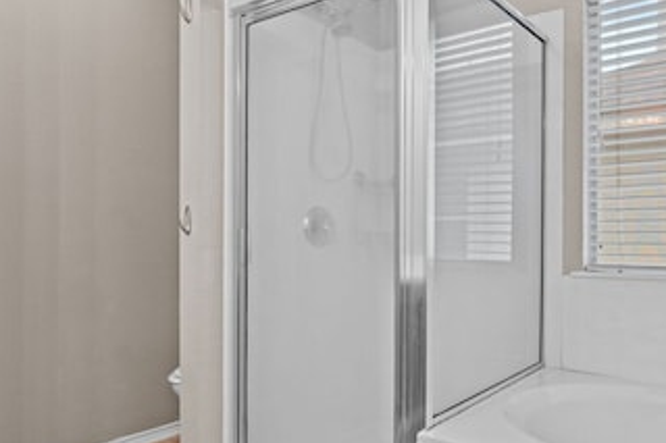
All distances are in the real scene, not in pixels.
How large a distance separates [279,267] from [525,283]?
93 centimetres

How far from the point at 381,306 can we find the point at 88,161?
162cm

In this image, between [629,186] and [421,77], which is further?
[629,186]

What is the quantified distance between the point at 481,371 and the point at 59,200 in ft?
6.24

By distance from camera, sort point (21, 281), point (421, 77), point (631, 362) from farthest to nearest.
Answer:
point (21, 281) > point (631, 362) > point (421, 77)

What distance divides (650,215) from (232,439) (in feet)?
5.83

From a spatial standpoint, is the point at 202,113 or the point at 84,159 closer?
the point at 202,113

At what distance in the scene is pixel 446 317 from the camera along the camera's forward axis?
1746 mm

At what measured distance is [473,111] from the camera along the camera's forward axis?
1.86 meters

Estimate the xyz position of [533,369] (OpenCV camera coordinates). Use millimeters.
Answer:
(811, 596, 2184)

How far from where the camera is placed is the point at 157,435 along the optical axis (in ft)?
9.75

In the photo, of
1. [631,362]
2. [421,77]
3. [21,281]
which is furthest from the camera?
[21,281]

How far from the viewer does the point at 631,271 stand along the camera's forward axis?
6.69 feet

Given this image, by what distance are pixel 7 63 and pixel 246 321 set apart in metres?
1.40

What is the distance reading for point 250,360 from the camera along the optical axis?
7.20 ft

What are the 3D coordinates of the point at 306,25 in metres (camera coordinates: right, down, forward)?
(-0.07, -0.67, 2.05)

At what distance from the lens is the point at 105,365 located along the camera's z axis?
2.81m

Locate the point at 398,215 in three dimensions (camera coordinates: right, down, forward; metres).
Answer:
(0.21, -0.02, 1.72)

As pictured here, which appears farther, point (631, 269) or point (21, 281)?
point (21, 281)

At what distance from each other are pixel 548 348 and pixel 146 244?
192cm

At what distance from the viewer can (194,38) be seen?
2.16 metres

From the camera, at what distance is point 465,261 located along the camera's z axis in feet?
6.04

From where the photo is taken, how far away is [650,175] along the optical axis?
2.01 meters
